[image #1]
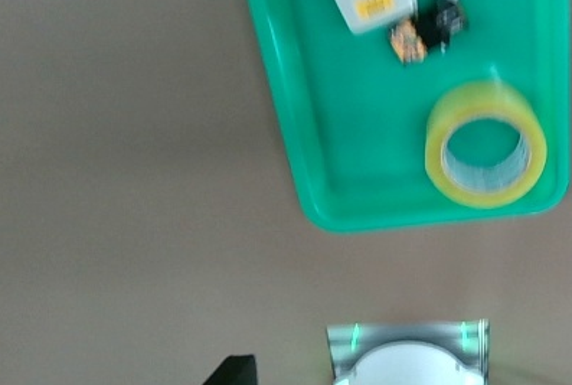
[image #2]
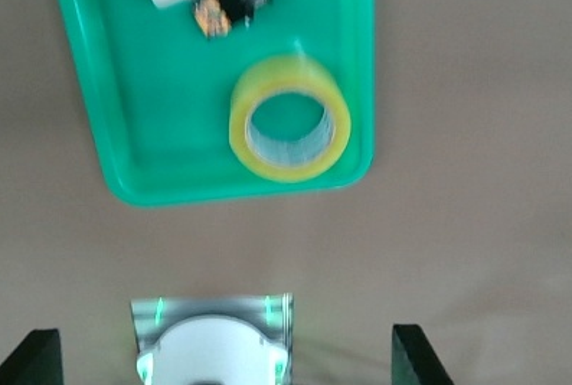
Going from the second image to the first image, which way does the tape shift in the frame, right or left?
Right.

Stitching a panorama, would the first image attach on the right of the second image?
No.

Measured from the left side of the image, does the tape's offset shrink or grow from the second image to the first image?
Grow.

